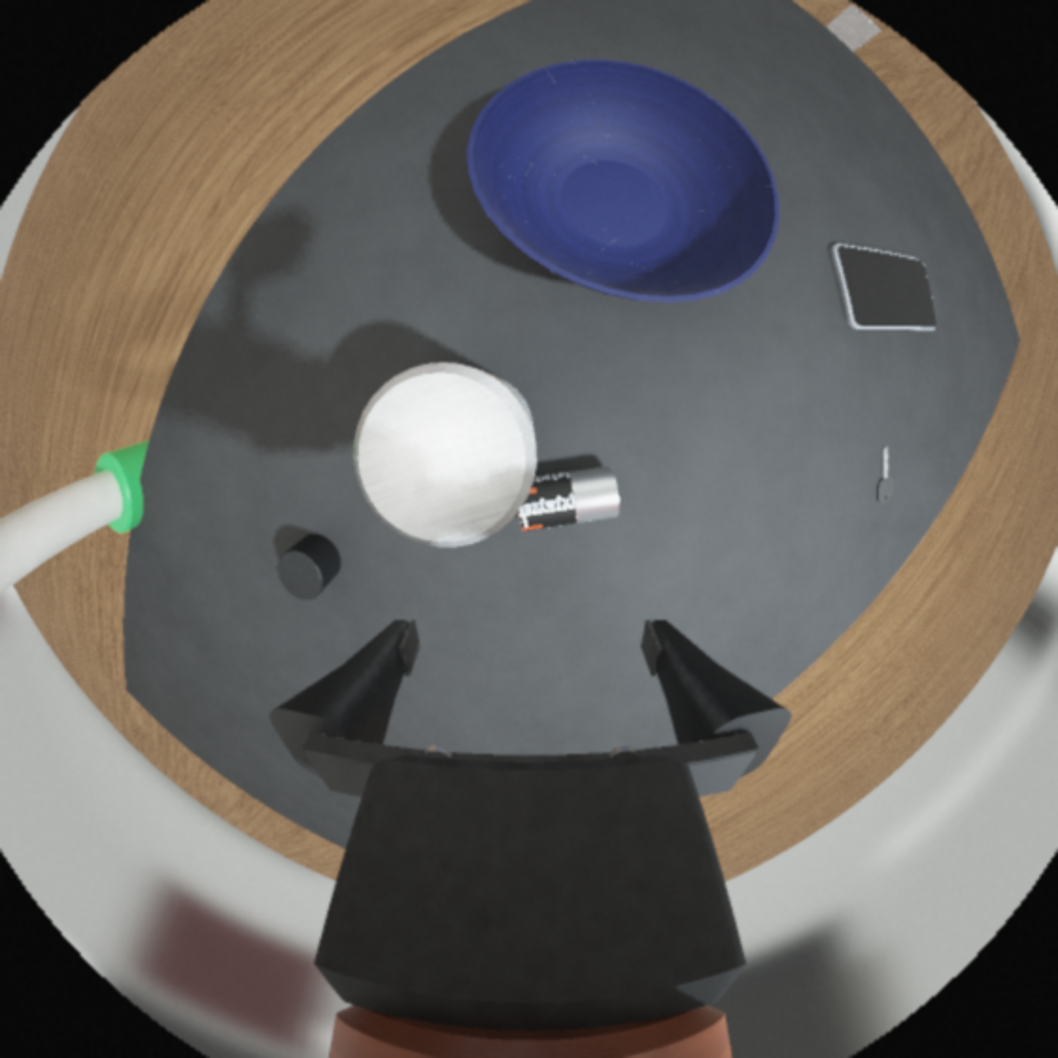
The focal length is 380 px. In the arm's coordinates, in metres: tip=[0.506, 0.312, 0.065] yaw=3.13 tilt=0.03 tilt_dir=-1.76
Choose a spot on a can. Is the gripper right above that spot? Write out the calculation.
Can: pixel (446, 454)
Going straight down, the gripper lands at: (529, 514)
Error right in the picture ≈ -0.031 m
Error up in the picture ≈ 0.051 m
Picture right, in the arm's axes = (cos(yaw), sin(yaw)) = (cos(3.13), sin(3.13)) = (-1.000, 0.012)
Picture up, in the arm's axes = (-sin(yaw), cos(yaw)) = (-0.012, -1.000)
Move = error right * picture right + error up * picture up = -0.031 * (-1.000, 0.012) + 0.051 * (-0.012, -1.000) = (0.030, -0.051) m
Goal = tip + move = (0.506, 0.312) + (0.030, -0.051) = (0.536, 0.261) m
Distance to move = sqrt(0.030^2 + (-0.051)^2) = 0.059 m
Lined up (within 0.02 m)? 0.059 >= 0.02, so no
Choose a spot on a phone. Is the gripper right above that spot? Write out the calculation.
Phone: pixel (875, 291)
Going straight down, the gripper lands at: (529, 514)
Error right in the picture ≈ 0.292 m
Error up in the picture ≈ 0.195 m
Picture right, in the arm's axes = (cos(yaw), sin(yaw)) = (cos(3.13), sin(3.13)) = (-1.000, 0.012)
Picture up, in the arm's axes = (-sin(yaw), cos(yaw)) = (-0.012, -1.000)
Move = error right * picture right + error up * picture up = 0.292 * (-1.000, 0.012) + 0.195 * (-0.012, -1.000) = (-0.294, -0.191) m
Goal = tip + move = (0.506, 0.312) + (-0.294, -0.191) = (0.212, 0.121) m
Distance to move = sqrt((-0.294)^2 + (-0.191)^2) = 0.351 m
Lined up (within 0.02 m)? 0.351 >= 0.02, so no
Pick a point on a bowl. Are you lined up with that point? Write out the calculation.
Bowl: pixel (624, 180)
Going straight down, the gripper lands at: (529, 514)
Error right in the picture ≈ 0.063 m
Error up in the picture ≈ 0.228 m
Picture right, in the arm's axes = (cos(yaw), sin(yaw)) = (cos(3.13), sin(3.13)) = (-1.000, 0.012)
Picture up, in the arm's axes = (-sin(yaw), cos(yaw)) = (-0.012, -1.000)
Move = error right * picture right + error up * picture up = 0.063 * (-1.000, 0.012) + 0.228 * (-0.012, -1.000) = (-0.066, -0.227) m
Goal = tip + move = (0.506, 0.312) + (-0.066, -0.227) = (0.440, 0.085) m
Distance to move = sqrt((-0.066)^2 + (-0.227)^2) = 0.236 m
Lined up (within 0.02 m)? 0.236 >= 0.02, so no
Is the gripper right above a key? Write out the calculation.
Key: pixel (885, 482)
Going straight down, the gripper lands at: (529, 514)
Error right in the picture ≈ 0.334 m
Error up in the picture ≈ 0.026 m
Picture right, in the arm's axes = (cos(yaw), sin(yaw)) = (cos(3.13), sin(3.13)) = (-1.000, 0.012)
Picture up, in the arm's axes = (-sin(yaw), cos(yaw)) = (-0.012, -1.000)
Move = error right * picture right + error up * picture up = 0.334 * (-1.000, 0.012) + 0.026 * (-0.012, -1.000) = (-0.334, -0.022) m
Goal = tip + move = (0.506, 0.312) + (-0.334, -0.022) = (0.172, 0.290) m
Distance to move = sqrt((-0.334)^2 + (-0.022)^2) = 0.335 m
Lined up (within 0.02 m)? 0.335 >= 0.02, so no
